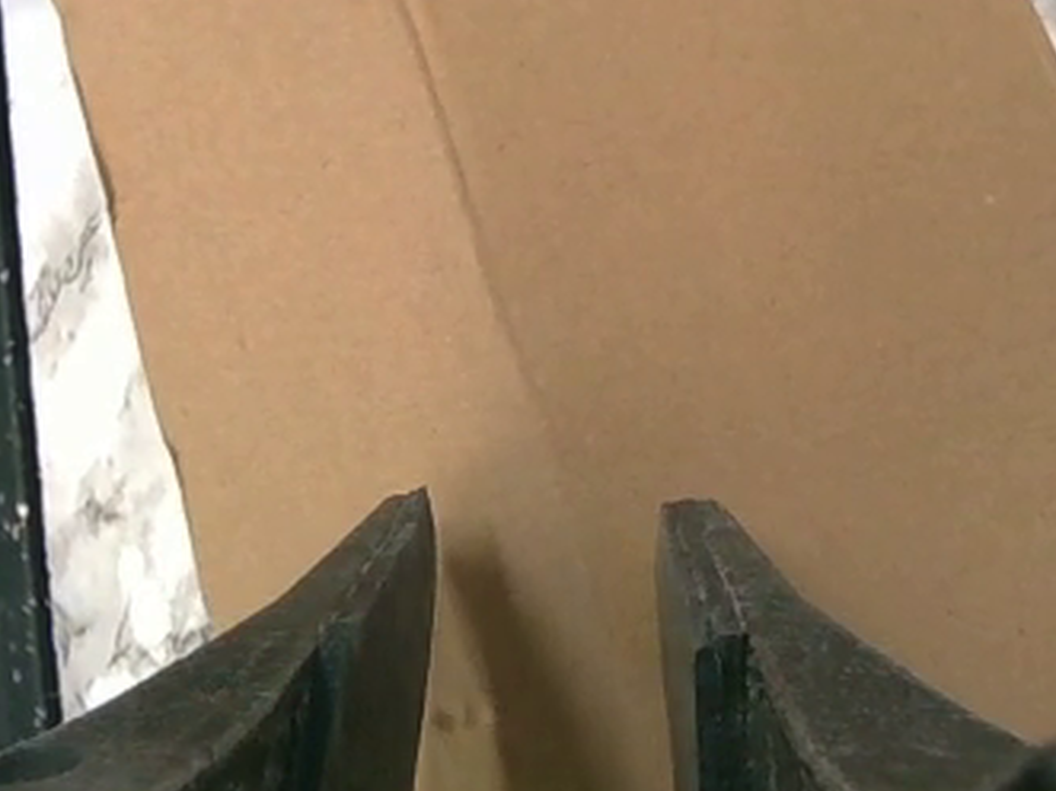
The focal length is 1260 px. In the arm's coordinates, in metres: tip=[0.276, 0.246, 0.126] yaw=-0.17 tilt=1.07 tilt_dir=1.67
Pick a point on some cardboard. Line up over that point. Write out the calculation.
Cardboard: at (591, 138)
Spot straight below the gripper: (574, 520)
Gap right in the picture ≈ -0.002 m
Gap up in the picture ≈ 0.051 m
Picture right, in the arm's axes = (cos(yaw), sin(yaw)) = (cos(-0.17), sin(-0.17)) = (0.986, -0.169)
Picture up, in the arm's axes = (-sin(yaw), cos(yaw)) = (0.169, 0.986)
Move = gap right × picture right + gap up × picture up = -0.002 × (0.986, -0.169) + 0.051 × (0.169, 0.986) = (0.007, 0.051) m
New position = tip + move = (0.276, 0.246) + (0.007, 0.051) = (0.283, 0.297) m
Distance to move = √(0.007² + 0.051²) = 0.051 m
Already lined up (within 0.02 m)? 0.051 ≥ 0.02, so no
